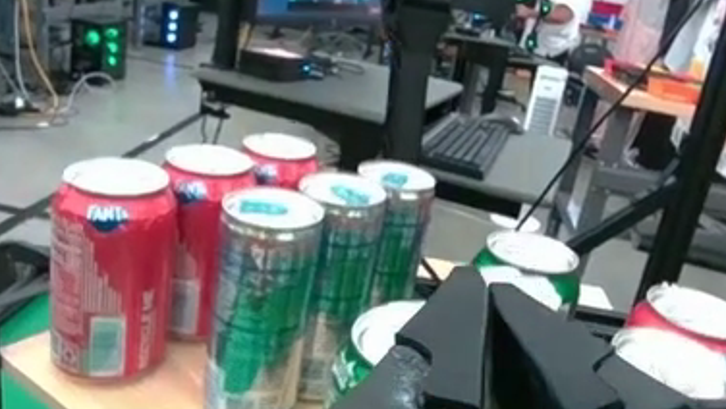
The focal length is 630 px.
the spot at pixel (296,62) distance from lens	137 centimetres
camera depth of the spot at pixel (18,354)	41 centimetres
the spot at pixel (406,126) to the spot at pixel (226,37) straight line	72 centimetres
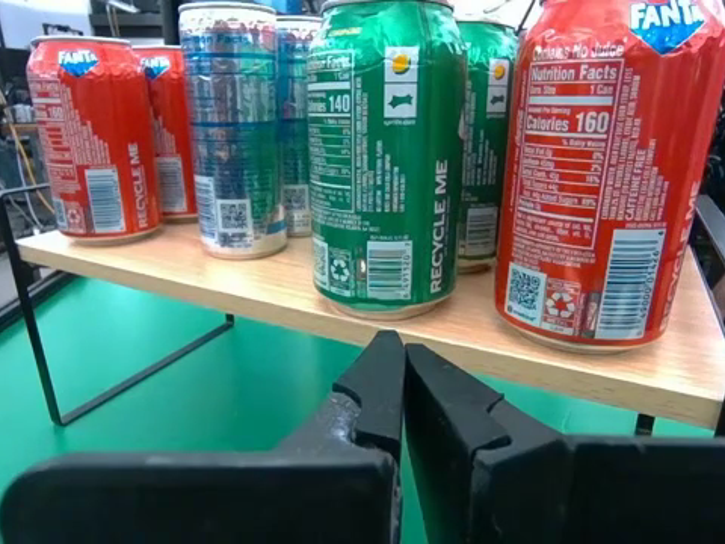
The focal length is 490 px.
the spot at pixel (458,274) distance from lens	26 centimetres
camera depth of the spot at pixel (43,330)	53 centimetres
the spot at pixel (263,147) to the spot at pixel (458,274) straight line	13 centimetres
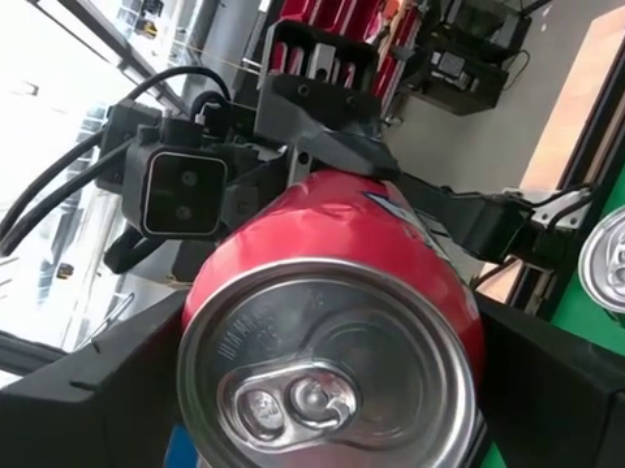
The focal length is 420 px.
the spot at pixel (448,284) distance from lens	8 centimetres
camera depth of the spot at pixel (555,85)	217 centimetres
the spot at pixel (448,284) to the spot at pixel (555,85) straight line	251 centimetres
